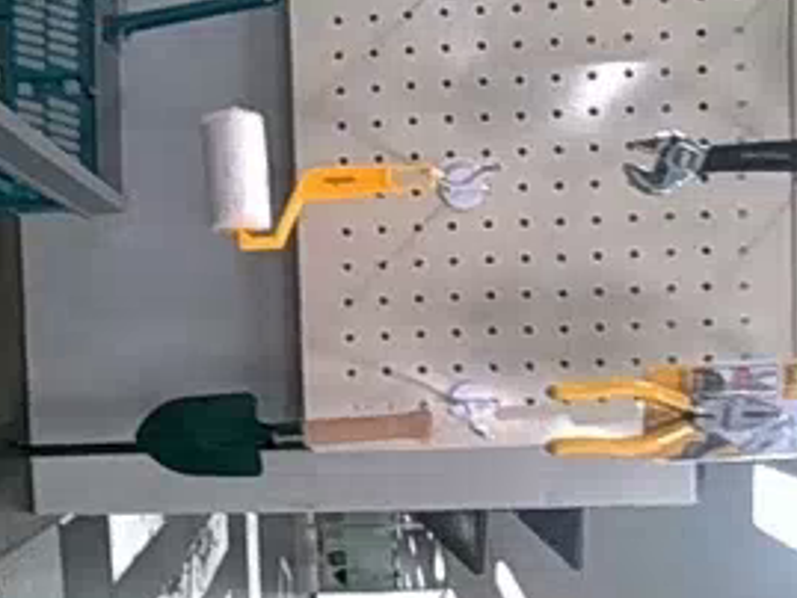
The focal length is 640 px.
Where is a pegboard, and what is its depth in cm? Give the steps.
Position in the image: (591, 279)
Opposite edges: (310, 215), (790, 204)
Size in pixels = sqrt((790 - 310)**2 + (215 - 204)**2) = 480 px
Actual size ~ 38.6 cm
Distance = focal length * actual size / size in pixels = 640 * 38.6 / 480 = 51.5 cm
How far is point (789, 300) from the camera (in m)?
0.513
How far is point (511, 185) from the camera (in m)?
0.521
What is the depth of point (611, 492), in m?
0.555
